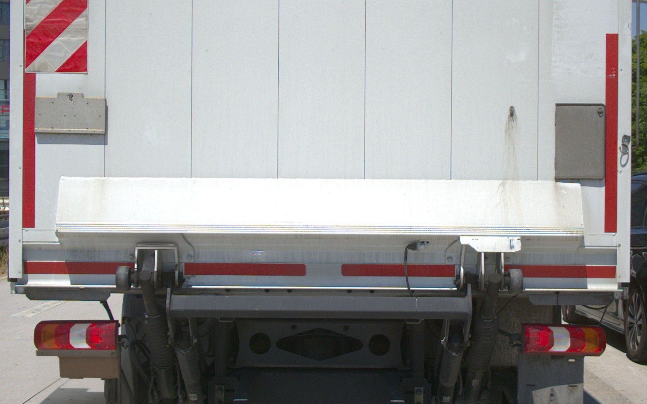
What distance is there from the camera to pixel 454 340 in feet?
22.5

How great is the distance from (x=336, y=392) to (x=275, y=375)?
11.4 inches

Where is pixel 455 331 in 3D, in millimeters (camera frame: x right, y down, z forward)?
(807, 800, 6974)

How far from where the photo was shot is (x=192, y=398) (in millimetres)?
4931

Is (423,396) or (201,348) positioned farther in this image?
(201,348)

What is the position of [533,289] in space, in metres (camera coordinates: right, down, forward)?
(0.85, 0.37, 4.63)

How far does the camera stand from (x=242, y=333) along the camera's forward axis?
16.6ft

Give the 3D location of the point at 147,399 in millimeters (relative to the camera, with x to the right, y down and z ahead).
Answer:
(-787, 908, 5231)

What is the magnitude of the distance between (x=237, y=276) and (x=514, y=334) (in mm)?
1841

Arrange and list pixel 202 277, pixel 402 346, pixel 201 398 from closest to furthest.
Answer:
pixel 202 277
pixel 201 398
pixel 402 346

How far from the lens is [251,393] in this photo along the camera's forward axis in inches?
200

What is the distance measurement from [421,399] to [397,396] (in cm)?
14

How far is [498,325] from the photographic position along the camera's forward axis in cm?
584

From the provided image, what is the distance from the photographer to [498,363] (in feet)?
19.1

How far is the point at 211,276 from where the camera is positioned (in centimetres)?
464

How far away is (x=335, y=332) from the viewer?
525 centimetres

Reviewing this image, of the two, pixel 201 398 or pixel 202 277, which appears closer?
pixel 202 277

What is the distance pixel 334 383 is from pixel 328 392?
96mm

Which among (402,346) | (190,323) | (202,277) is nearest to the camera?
(202,277)

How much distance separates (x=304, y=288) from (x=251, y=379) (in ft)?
2.13

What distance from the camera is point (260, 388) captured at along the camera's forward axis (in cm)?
505

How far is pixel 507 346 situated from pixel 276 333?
1.33 metres

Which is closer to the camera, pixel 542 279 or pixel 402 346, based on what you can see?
pixel 542 279
